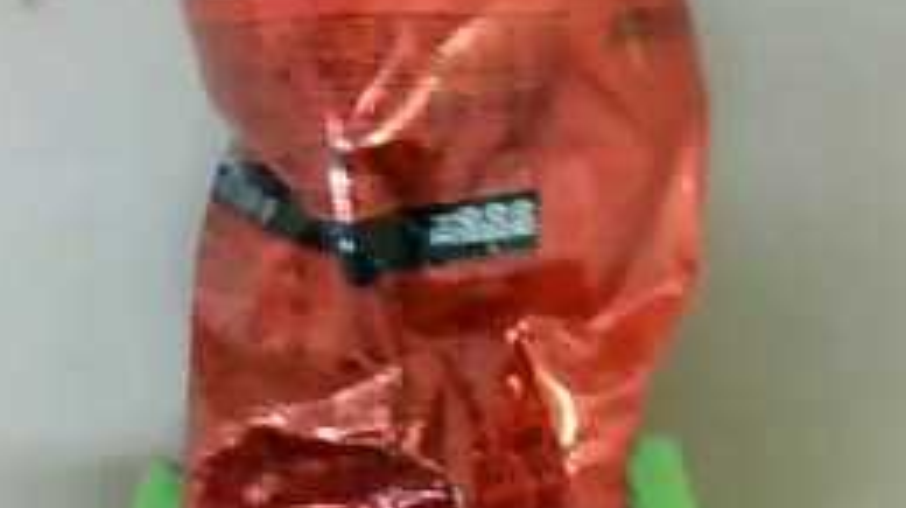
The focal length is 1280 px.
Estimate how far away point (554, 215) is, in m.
0.115
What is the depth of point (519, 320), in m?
0.116
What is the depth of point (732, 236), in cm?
16.0
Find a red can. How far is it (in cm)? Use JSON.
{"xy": [449, 257], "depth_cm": 11.5}
